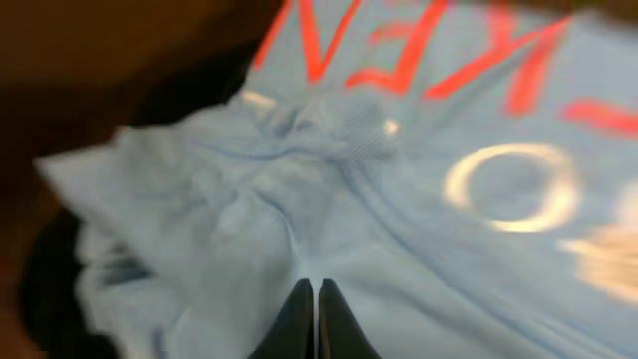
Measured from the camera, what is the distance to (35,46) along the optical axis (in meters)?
0.256

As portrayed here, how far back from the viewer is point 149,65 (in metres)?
0.319

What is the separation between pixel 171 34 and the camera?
1.079 feet

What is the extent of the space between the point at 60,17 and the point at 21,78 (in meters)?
0.058

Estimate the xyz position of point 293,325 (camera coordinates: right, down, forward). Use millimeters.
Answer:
(-5, 30, 66)

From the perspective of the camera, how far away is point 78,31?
0.273 meters

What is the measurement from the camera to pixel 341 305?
7.5 centimetres

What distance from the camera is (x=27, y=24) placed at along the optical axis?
0.812ft

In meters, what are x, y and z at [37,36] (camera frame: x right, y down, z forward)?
(-0.225, -0.115, 0.255)

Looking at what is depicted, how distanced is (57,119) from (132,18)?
11.4 centimetres

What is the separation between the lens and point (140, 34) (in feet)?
1.017

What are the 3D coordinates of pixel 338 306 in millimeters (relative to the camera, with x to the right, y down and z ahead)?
(4, 29, 74)

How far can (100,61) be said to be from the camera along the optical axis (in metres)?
0.293

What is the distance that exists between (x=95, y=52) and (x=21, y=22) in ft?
0.166

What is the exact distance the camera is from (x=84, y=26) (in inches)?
10.85
